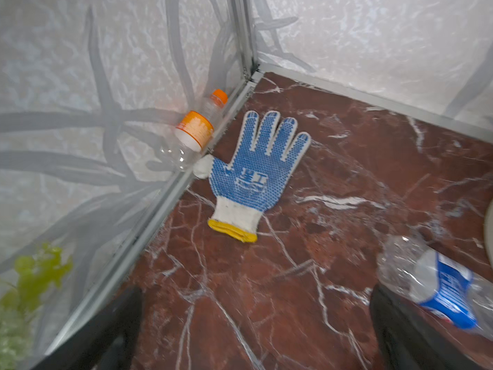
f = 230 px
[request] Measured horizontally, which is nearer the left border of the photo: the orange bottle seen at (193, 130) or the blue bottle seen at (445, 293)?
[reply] The orange bottle
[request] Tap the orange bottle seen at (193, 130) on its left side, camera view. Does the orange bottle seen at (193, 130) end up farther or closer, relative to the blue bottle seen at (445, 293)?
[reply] Closer
